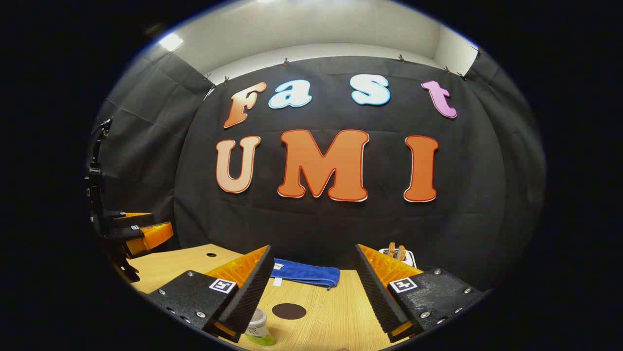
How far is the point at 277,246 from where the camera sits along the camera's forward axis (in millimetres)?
586

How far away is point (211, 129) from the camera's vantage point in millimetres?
764

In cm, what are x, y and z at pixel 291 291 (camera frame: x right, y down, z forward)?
(-7.1, 42.6, 39.5)

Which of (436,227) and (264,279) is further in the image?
(436,227)

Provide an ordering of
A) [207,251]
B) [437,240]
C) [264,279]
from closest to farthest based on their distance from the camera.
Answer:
[264,279] < [437,240] < [207,251]

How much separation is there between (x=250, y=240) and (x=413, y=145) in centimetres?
82.9

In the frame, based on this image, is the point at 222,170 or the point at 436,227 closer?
the point at 436,227

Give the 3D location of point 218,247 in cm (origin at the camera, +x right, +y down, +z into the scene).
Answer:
(-51.4, 41.7, 66.0)

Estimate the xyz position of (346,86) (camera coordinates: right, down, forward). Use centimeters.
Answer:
(17.0, -52.6, 62.5)

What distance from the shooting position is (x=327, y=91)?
2.104ft

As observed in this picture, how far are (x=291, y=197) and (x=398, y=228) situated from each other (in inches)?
16.82

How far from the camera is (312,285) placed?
43.7 centimetres

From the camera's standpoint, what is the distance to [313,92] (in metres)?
0.658

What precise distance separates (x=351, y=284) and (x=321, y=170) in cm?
49.4

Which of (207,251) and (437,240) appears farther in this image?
(207,251)

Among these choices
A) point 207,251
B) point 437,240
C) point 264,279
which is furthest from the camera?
point 207,251

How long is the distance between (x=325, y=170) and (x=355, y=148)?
5.75 inches

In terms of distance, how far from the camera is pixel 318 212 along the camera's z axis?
55.5 cm

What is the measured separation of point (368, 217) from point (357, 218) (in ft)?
0.135

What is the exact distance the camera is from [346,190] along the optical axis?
21.08 inches

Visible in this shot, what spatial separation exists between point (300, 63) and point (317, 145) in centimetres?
73.1

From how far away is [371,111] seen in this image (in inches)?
22.46

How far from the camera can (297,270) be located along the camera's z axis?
50.8cm
